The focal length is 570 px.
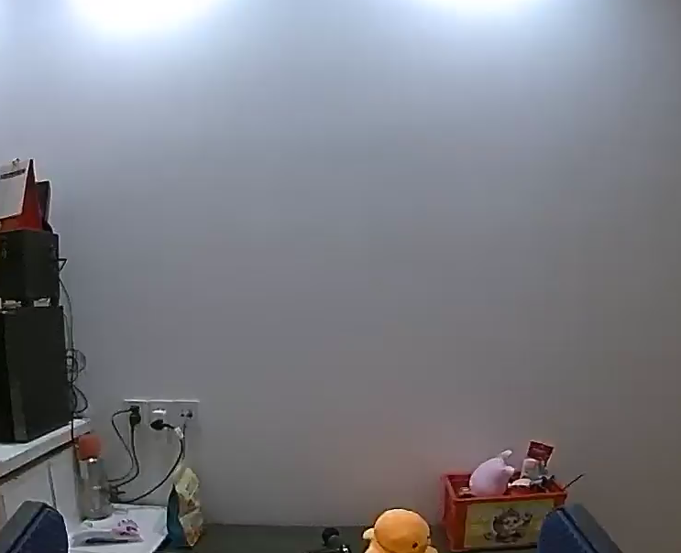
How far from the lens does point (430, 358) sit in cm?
160.4

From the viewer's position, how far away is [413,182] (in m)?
1.631

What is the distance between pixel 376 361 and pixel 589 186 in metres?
0.857

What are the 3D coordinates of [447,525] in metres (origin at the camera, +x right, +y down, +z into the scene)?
(0.309, 0.684, 1.443)

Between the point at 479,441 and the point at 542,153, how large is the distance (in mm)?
890

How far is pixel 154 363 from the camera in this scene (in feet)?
5.322

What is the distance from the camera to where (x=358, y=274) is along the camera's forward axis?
1621 millimetres

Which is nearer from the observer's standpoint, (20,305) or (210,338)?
(20,305)

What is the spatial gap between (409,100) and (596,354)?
3.115 ft

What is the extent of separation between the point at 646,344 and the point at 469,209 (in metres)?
0.710

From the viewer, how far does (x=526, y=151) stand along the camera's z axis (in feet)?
5.350

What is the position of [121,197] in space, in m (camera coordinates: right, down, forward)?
(-0.671, -0.259, 1.651)

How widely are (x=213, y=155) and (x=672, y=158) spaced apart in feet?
4.850

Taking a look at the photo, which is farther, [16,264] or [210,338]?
[210,338]

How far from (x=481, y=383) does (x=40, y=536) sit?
1596mm

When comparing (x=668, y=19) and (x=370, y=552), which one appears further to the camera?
(x=668, y=19)

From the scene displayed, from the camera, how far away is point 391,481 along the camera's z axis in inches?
62.51

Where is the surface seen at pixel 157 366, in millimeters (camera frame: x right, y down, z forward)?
(-550, 265, 1622)

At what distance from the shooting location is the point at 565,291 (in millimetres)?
1608

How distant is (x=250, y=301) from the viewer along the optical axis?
162.4 cm

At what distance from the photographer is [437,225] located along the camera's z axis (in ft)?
5.325
